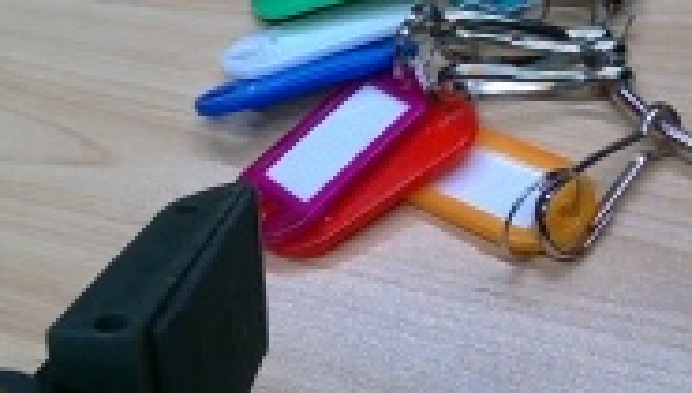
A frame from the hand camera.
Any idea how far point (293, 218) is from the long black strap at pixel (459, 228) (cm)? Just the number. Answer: Long black strap not visible.
I want to know how far the key tags at pixel (379, 54) is from the camera. (Unit: cm) Just the number. Answer: 16.8
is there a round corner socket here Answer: No.
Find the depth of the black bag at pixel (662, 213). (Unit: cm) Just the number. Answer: No black bag visible.
